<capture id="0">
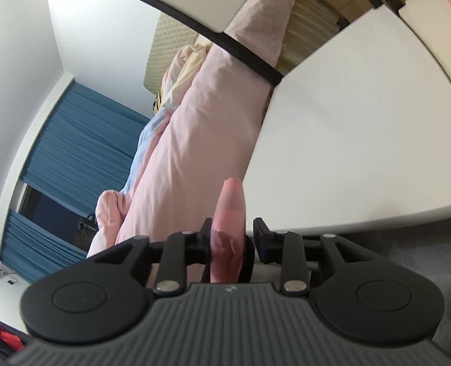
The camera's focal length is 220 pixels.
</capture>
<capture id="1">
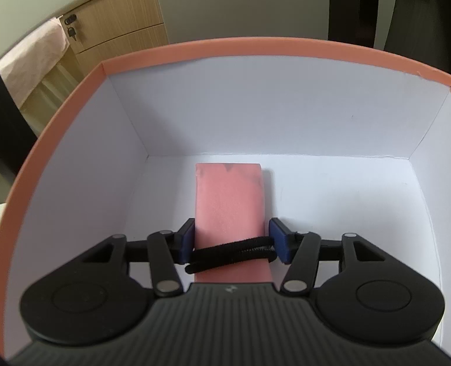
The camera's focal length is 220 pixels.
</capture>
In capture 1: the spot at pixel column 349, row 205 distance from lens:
16.1 centimeters
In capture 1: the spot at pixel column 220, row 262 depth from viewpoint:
10.9 centimeters
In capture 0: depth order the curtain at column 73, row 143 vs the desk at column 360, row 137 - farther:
the curtain
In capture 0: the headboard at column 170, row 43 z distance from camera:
153.0 centimeters
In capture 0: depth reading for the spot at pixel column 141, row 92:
258.8 centimeters
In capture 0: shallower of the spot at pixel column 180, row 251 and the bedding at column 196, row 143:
the spot at pixel column 180, row 251
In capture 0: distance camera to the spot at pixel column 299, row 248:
7.9 centimeters
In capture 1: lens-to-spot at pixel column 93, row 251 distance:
7.5 centimeters
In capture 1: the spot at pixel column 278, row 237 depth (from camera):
11.0 centimeters
